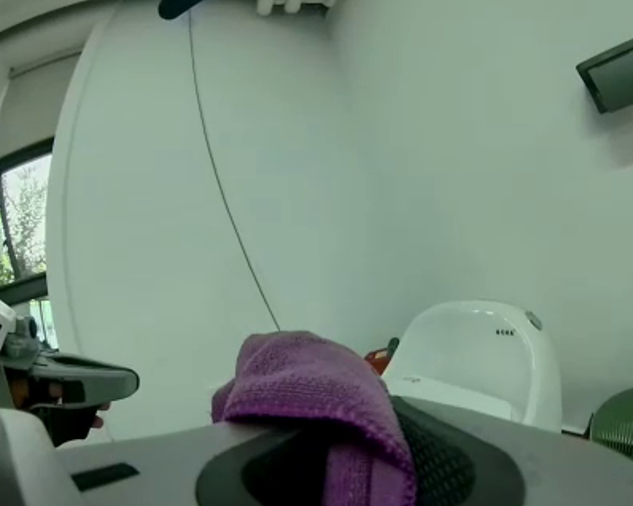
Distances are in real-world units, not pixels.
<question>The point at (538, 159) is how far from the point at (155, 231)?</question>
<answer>1.358 meters</answer>
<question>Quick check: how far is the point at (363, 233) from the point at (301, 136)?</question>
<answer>0.595 meters</answer>
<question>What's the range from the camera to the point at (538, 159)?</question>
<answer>0.494 meters</answer>
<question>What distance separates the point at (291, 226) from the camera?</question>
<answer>1.093 meters</answer>
